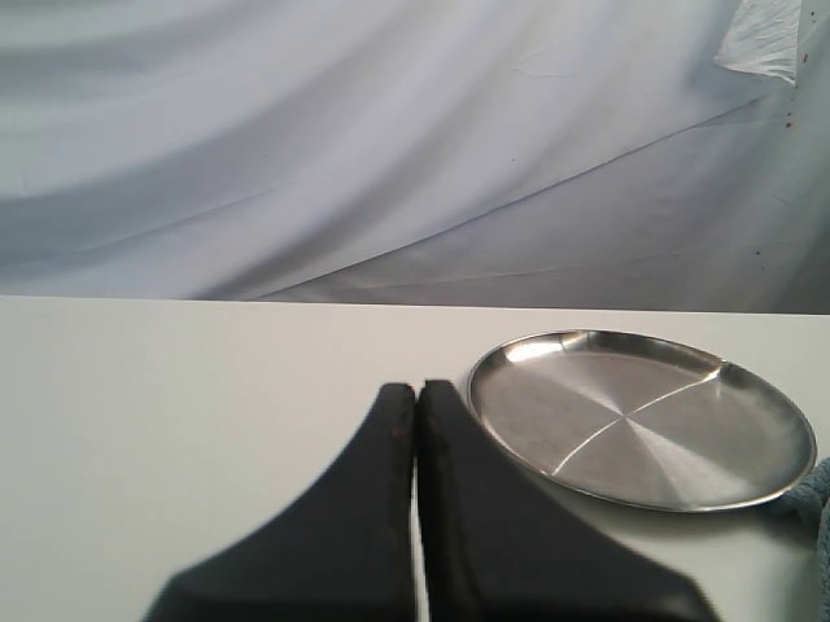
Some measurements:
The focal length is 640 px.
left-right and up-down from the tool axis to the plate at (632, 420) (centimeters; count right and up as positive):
16.2, -19.3
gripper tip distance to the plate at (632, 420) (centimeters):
40.1
